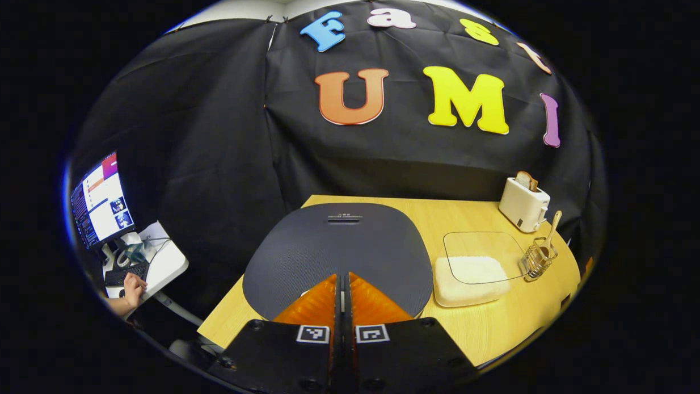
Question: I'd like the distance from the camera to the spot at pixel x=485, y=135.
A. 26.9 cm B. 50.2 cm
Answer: B

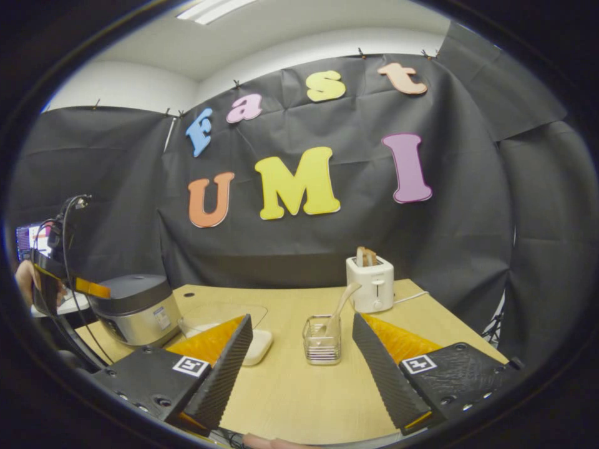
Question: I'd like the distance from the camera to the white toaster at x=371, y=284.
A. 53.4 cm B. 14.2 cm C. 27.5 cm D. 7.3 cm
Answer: A

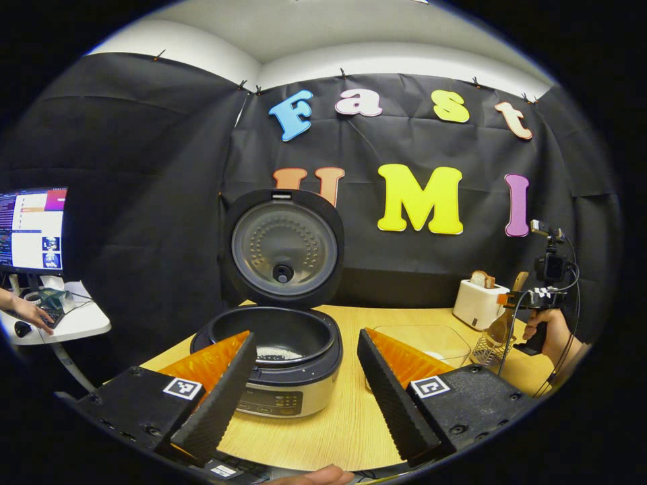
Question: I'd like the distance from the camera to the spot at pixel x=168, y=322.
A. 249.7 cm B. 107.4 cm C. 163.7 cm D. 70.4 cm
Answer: D

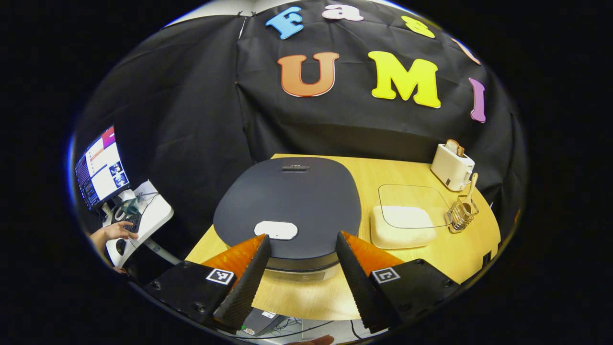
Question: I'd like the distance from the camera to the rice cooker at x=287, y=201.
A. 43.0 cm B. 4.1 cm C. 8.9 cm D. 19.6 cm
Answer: D

